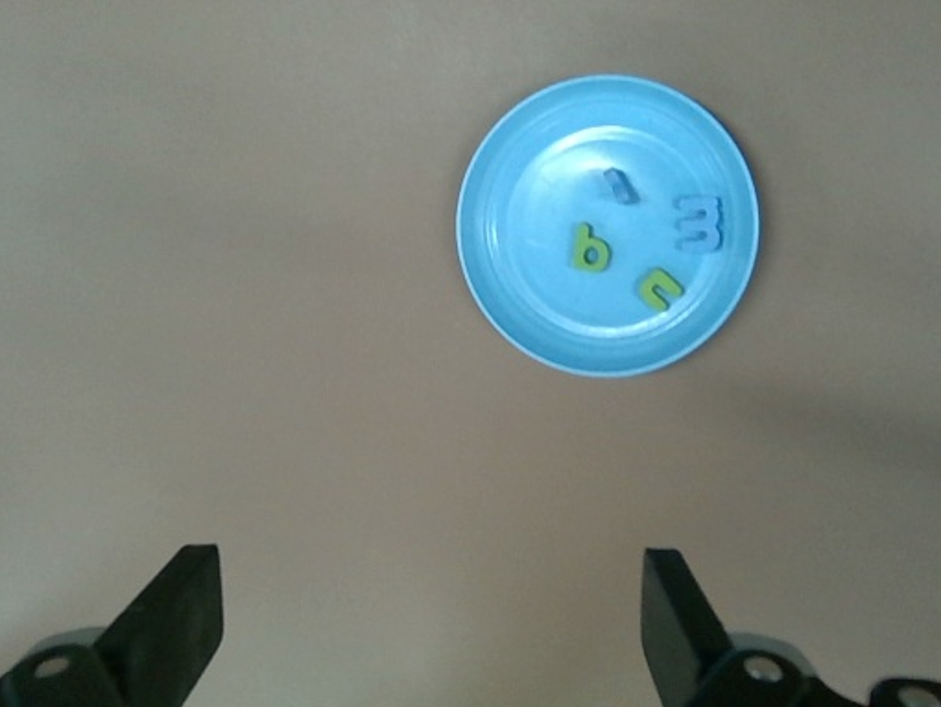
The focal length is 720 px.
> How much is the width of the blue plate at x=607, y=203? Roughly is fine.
198 mm
